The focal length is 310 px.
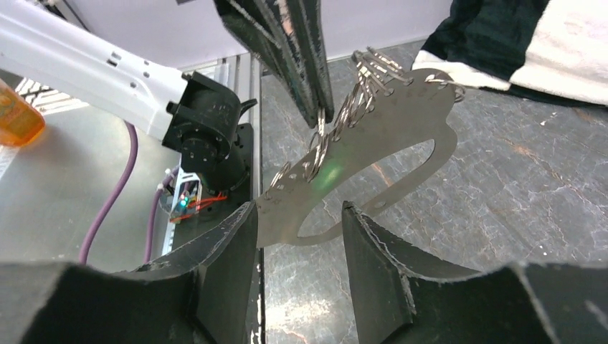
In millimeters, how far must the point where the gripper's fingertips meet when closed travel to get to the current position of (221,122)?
206

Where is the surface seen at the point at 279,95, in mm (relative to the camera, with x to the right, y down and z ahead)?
(-38, -132, 529)

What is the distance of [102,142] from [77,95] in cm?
28.2

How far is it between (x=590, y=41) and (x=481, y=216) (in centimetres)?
23.4

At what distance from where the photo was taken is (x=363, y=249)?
9.8 centimetres

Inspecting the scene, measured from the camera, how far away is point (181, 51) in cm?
61.3

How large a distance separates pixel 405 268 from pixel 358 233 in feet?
0.114

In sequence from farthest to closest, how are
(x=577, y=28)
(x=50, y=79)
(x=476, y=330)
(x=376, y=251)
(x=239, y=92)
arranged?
1. (x=239, y=92)
2. (x=577, y=28)
3. (x=50, y=79)
4. (x=376, y=251)
5. (x=476, y=330)

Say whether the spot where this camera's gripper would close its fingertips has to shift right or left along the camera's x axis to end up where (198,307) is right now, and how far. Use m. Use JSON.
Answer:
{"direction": "left", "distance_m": 0.020}

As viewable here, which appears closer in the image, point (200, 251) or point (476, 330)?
point (476, 330)

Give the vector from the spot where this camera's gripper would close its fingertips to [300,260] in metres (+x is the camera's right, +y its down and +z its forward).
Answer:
(0.000, 0.082, 0.201)

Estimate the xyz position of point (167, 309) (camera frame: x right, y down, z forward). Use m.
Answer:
(-0.022, 0.023, 0.051)

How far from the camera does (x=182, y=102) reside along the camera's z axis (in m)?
0.319

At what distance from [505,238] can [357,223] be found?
29.1 cm

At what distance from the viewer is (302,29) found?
0.403 feet

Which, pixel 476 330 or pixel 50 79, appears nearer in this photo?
pixel 476 330

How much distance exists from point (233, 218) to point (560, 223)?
1.181 ft

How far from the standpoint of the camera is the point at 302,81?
0.432 feet

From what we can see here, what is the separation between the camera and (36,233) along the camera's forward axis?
0.442 meters

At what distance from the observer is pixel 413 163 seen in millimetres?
399

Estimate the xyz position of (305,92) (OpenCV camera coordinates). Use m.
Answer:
(0.001, -0.035, 0.134)

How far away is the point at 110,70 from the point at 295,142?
246 mm

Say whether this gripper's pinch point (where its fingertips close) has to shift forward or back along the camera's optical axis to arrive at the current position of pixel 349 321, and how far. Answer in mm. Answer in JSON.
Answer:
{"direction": "forward", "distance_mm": 155}

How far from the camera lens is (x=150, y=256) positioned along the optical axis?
386mm

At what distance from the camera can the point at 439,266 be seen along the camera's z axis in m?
0.073

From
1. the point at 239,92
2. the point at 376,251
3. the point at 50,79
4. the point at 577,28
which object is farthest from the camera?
the point at 239,92

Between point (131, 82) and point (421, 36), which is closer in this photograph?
point (131, 82)
